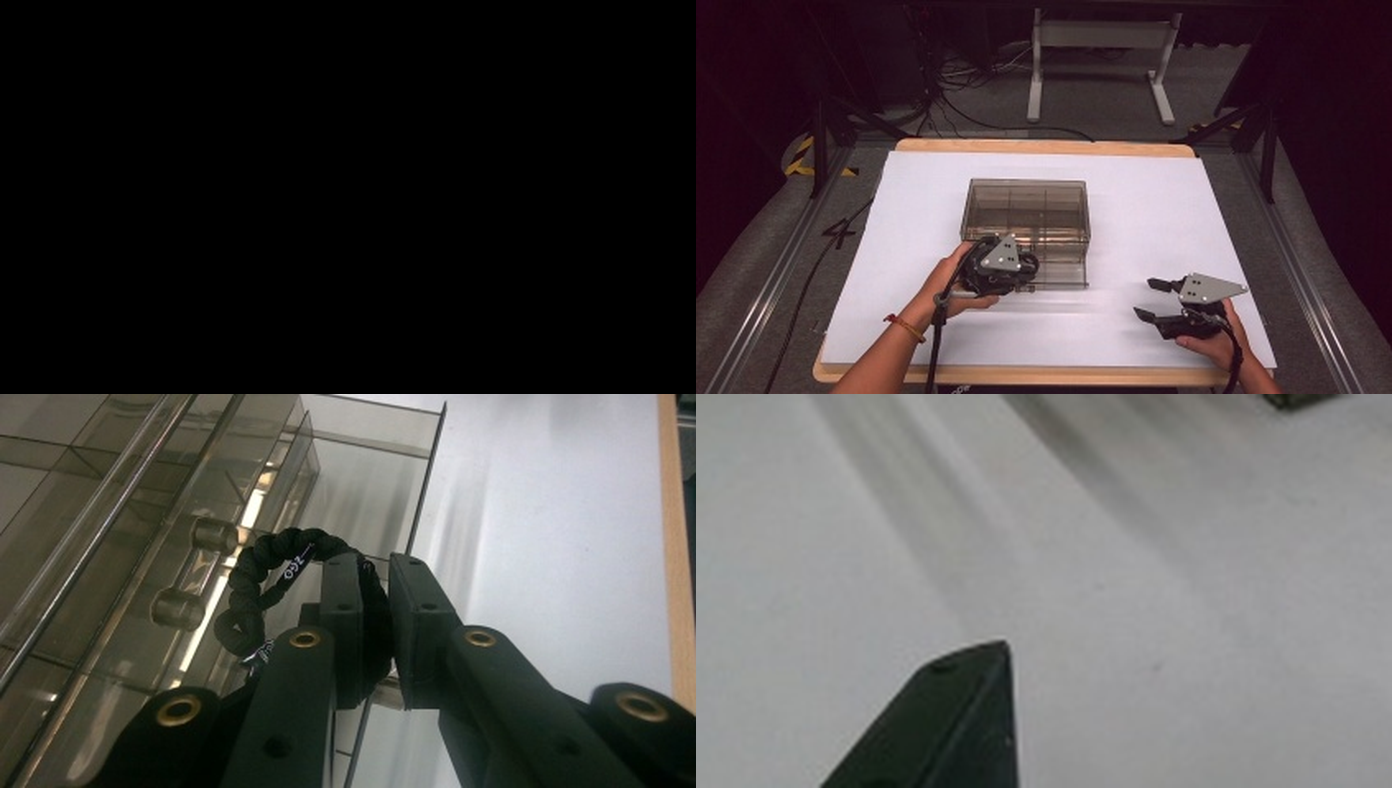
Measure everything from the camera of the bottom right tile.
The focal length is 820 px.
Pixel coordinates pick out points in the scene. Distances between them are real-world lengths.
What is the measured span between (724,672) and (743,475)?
0.060 m

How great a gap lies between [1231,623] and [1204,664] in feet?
0.041

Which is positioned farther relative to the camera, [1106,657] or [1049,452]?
[1049,452]

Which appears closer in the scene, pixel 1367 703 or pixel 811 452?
pixel 1367 703

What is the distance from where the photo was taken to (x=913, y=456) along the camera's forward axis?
0.691ft

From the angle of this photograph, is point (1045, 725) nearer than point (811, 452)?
Yes

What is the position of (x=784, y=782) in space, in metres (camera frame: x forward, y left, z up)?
(0.150, 0.044, -0.034)

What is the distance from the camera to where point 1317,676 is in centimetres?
15.5

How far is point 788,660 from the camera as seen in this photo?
16.9 cm

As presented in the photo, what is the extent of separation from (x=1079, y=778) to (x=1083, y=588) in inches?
1.80

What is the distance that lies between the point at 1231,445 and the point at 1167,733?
3.49 inches

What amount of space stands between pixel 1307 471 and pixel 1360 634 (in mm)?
53

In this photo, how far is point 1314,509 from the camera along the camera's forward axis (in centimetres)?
18.8

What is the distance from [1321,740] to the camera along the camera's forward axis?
0.145m

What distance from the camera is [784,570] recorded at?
0.613 ft

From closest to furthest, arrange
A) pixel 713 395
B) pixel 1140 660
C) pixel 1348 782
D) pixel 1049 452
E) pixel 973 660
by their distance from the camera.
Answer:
pixel 973 660 < pixel 1348 782 < pixel 1140 660 < pixel 1049 452 < pixel 713 395

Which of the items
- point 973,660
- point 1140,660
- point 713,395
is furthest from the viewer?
point 713,395

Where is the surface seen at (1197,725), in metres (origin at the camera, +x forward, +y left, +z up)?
(0.150, -0.029, -0.025)

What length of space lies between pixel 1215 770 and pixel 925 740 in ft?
0.260

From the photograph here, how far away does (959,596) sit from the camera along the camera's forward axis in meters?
0.177

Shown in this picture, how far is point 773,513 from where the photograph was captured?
199mm

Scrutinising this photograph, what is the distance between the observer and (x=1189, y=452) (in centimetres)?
20.5

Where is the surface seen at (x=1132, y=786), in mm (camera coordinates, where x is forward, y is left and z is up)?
(143, -16, -34)
